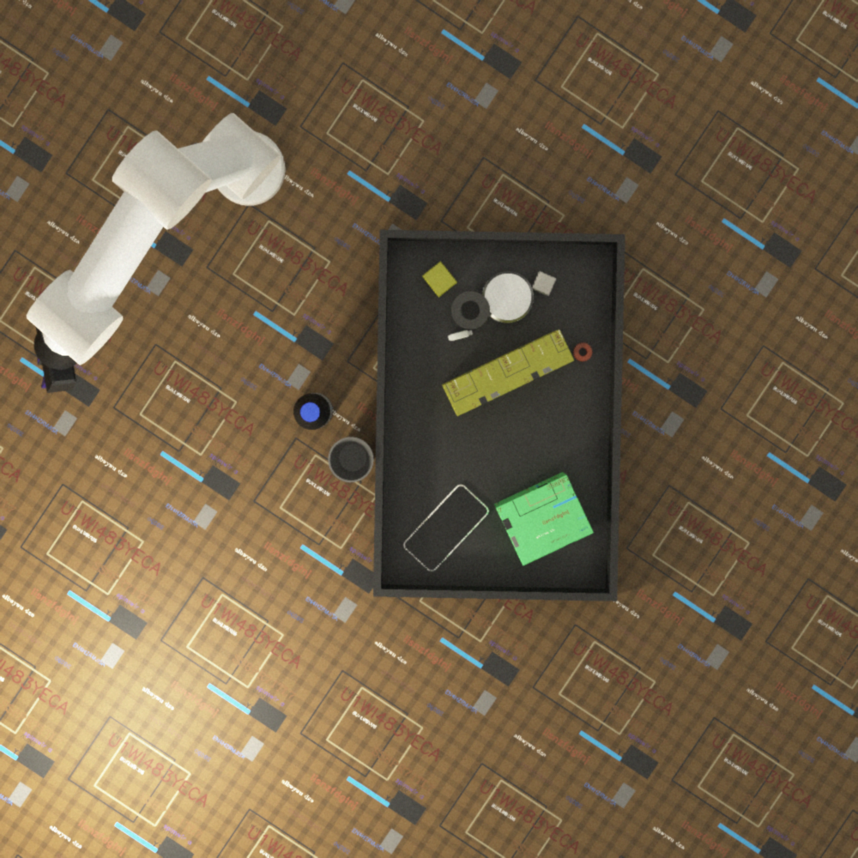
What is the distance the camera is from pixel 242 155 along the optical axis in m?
2.889

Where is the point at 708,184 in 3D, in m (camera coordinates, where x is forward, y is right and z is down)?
(3.183, 0.466, -0.409)

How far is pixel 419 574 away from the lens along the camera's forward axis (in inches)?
125.90

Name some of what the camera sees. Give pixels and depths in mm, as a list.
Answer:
- can [508, 296]: 3150 mm

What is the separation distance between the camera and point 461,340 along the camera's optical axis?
10.455ft

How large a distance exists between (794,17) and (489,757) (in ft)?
4.387

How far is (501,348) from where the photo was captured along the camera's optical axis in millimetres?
3187

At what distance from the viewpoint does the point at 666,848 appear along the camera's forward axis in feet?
10.548

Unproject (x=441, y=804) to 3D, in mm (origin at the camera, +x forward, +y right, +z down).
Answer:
(3212, 21, 632)

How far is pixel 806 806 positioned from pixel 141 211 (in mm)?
1517

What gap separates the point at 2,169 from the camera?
10.434ft

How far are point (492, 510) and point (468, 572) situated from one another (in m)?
0.111

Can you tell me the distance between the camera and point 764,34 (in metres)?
3.176

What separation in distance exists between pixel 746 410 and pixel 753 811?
0.675 meters

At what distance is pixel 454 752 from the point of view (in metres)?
3.210
